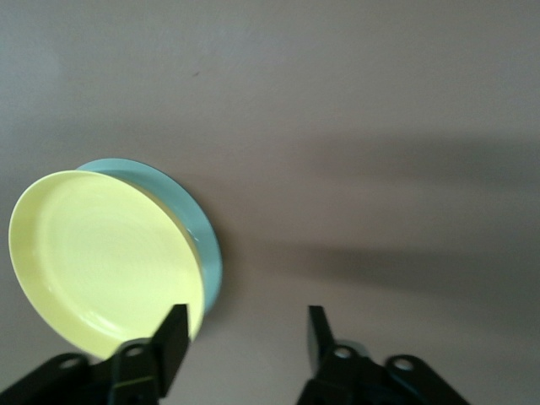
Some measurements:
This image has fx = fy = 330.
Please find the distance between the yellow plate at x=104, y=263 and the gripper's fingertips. 197 millimeters.
